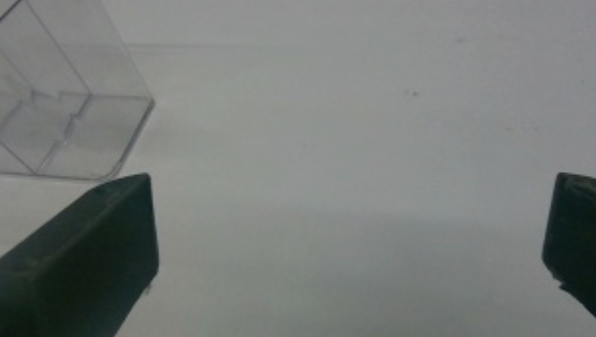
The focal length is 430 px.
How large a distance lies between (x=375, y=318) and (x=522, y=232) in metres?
0.07

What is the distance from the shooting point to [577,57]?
0.748 ft

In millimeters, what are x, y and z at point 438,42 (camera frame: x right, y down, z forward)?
(84, -76, 252)

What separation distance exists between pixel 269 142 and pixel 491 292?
123mm

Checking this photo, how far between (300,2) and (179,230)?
0.19m

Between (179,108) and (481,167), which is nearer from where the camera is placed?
(481,167)

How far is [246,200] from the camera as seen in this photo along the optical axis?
19.9 centimetres

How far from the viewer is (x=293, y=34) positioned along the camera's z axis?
0.28 metres

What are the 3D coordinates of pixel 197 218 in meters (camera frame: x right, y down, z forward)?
(-0.046, 0.023, 0.196)

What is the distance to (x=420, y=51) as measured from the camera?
0.25m

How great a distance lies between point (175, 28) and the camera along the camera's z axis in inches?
11.83

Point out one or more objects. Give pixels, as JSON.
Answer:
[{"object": "clear box", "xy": [2, 77]}]

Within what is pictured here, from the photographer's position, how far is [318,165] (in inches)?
8.10

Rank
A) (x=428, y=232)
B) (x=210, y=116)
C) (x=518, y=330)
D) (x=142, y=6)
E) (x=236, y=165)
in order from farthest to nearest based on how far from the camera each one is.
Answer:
1. (x=142, y=6)
2. (x=210, y=116)
3. (x=236, y=165)
4. (x=428, y=232)
5. (x=518, y=330)

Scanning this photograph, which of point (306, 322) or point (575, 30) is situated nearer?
point (306, 322)

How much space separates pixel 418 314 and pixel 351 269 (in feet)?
0.10

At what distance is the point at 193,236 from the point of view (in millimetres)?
190

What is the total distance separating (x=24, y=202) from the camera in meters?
0.22
